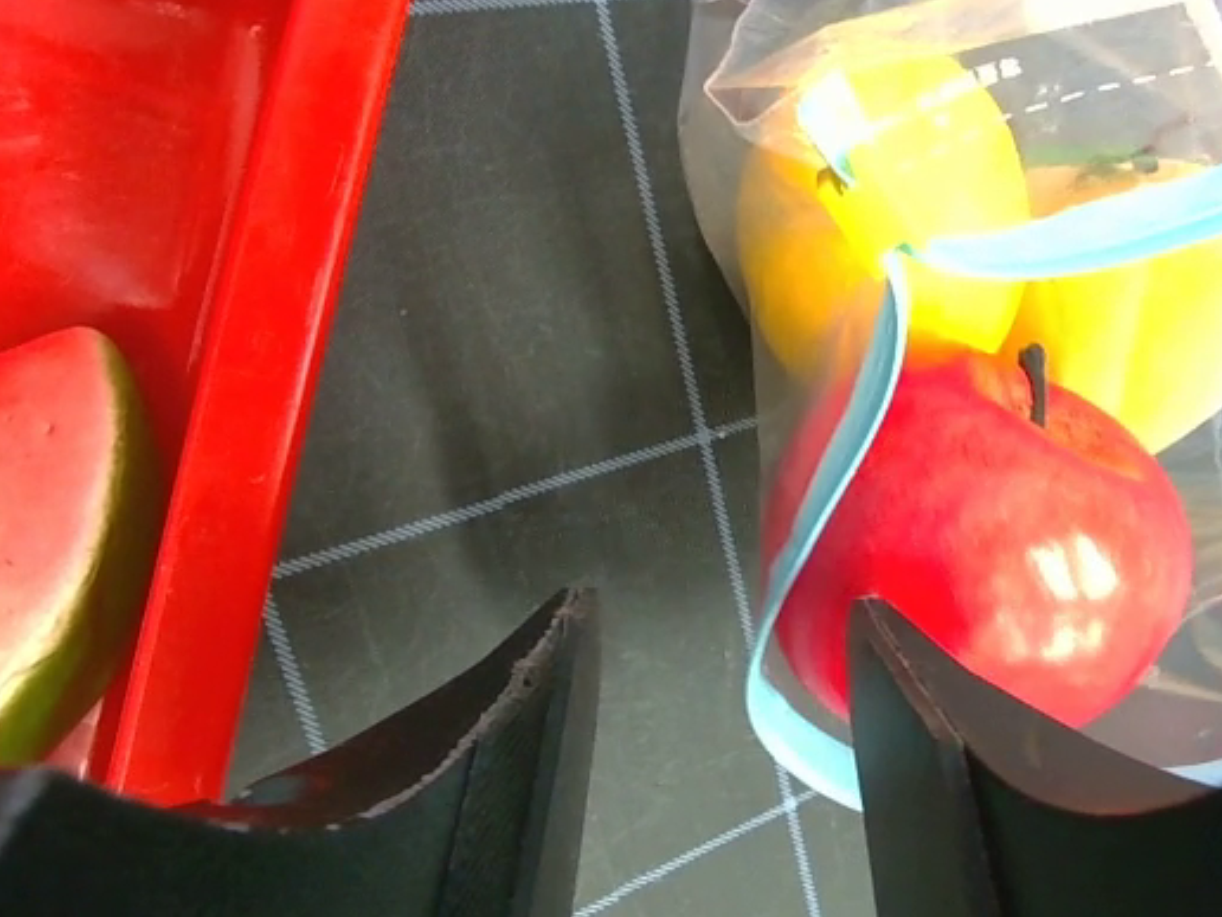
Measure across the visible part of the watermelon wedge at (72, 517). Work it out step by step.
Real size ≈ 7.1 cm
Edges: (72, 328), (72, 728)
Size in the image = 728 - 328 = 400 px
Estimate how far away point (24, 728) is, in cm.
14.6
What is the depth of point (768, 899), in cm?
26.6
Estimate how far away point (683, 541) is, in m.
0.243
